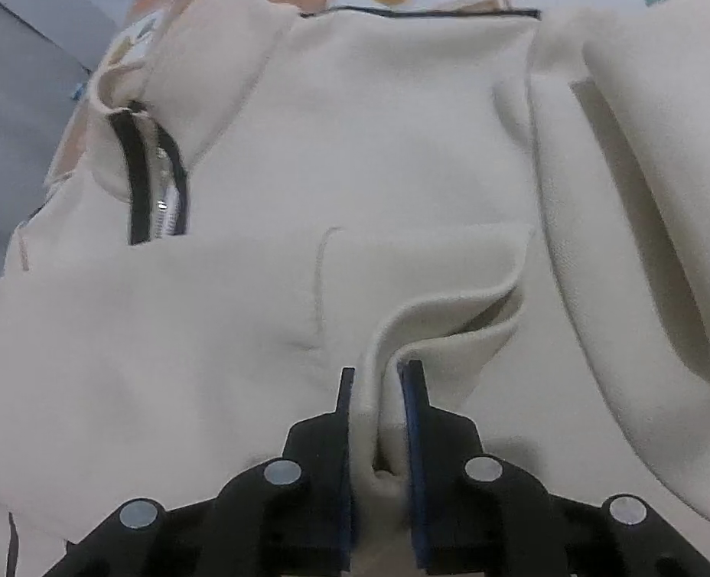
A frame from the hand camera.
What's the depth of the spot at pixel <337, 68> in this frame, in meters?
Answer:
approx. 0.195 m
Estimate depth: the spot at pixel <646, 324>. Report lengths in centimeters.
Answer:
approx. 10.6 cm
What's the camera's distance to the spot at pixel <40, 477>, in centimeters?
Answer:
approx. 22.0 cm
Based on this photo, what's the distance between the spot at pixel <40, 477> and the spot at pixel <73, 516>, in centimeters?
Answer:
approx. 4.5 cm
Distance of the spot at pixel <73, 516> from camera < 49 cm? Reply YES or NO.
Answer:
YES
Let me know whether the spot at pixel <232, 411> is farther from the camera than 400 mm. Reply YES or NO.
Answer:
NO
